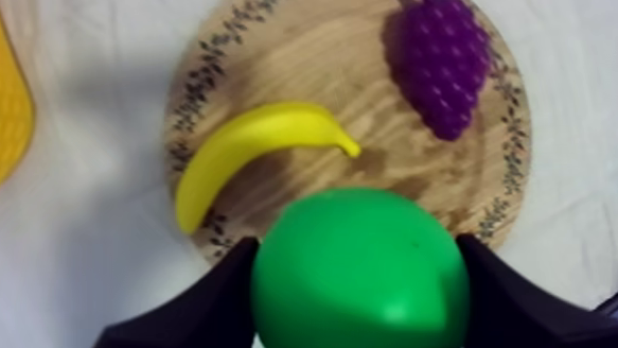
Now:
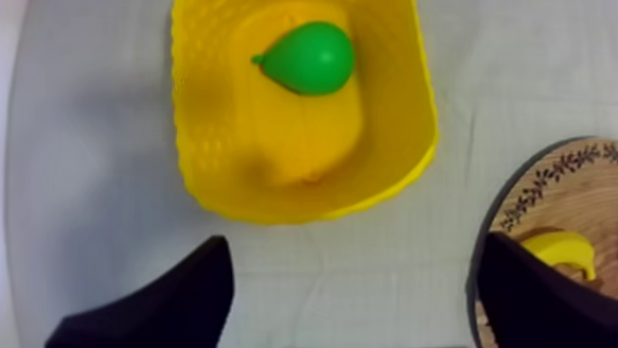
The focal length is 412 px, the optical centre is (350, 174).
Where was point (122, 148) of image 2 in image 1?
out of view
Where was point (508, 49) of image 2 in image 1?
out of view
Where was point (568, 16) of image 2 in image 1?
out of view
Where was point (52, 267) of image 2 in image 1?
out of view
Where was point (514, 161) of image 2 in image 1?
[181, 44]
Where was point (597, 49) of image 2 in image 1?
out of view
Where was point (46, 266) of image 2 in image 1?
out of view
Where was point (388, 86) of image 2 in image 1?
out of view
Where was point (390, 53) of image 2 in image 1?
out of view
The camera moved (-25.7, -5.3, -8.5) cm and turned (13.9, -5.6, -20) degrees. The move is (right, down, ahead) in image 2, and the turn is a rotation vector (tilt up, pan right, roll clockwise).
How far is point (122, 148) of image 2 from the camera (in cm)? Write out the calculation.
In image 1: out of view, so can't triangulate
Depth by eye ~ 39.1 cm
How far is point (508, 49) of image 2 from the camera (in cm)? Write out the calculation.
In image 1: out of view, so can't triangulate
Depth by eye ~ 43.4 cm
